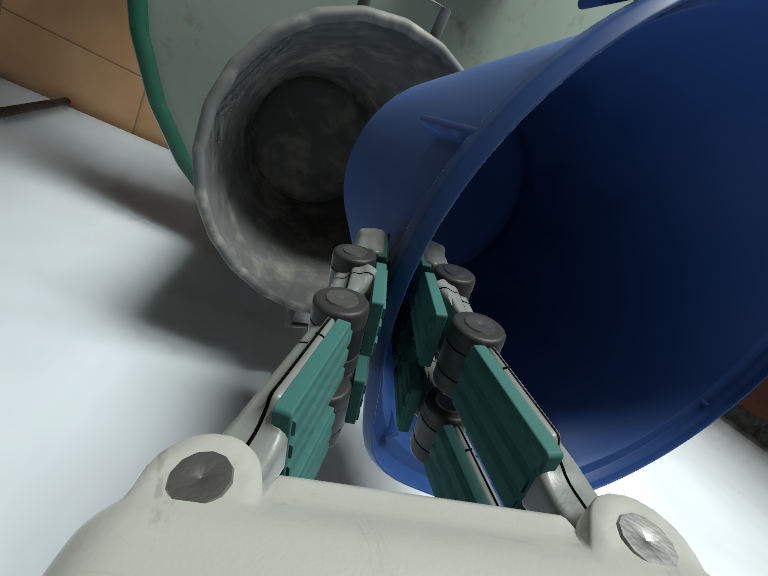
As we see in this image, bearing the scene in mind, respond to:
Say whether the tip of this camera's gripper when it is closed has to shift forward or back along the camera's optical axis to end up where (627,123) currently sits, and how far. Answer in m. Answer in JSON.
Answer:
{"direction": "forward", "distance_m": 0.122}

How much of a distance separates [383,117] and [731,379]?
31.3 centimetres

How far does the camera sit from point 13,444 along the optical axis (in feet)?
0.965

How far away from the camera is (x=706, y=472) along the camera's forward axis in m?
1.092

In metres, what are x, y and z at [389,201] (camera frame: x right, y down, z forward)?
(0.003, -0.042, 0.179)

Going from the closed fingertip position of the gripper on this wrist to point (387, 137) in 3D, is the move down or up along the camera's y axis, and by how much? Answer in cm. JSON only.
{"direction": "up", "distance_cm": 10.5}

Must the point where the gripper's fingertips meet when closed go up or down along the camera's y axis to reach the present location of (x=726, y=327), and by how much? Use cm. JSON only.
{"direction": "down", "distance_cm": 2.1}

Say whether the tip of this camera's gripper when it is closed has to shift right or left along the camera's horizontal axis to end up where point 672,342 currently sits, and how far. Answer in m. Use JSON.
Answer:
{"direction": "right", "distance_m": 0.217}

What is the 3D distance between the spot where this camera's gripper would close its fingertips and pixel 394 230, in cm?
3.3

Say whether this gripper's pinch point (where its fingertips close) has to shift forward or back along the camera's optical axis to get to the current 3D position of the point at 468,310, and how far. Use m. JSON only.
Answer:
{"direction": "back", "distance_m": 0.033}

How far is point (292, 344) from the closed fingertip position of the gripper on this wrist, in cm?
48.8

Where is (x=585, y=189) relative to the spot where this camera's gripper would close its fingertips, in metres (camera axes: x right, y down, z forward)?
(0.186, -0.099, 0.195)

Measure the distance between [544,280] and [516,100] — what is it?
0.301 m

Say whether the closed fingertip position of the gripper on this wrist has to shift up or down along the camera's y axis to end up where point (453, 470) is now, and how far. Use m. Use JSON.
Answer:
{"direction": "down", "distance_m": 0.040}

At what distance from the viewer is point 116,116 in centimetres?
113.2

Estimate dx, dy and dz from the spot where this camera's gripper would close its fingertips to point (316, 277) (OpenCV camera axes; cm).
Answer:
(-10.1, -2.2, 38.8)

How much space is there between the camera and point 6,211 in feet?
1.759

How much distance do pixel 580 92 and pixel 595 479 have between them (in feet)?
0.918

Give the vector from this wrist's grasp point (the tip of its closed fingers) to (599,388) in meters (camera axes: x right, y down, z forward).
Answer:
(0.171, 0.074, 0.147)

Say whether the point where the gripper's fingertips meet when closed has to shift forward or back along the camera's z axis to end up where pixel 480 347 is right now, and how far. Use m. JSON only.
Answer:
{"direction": "back", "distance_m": 0.059}
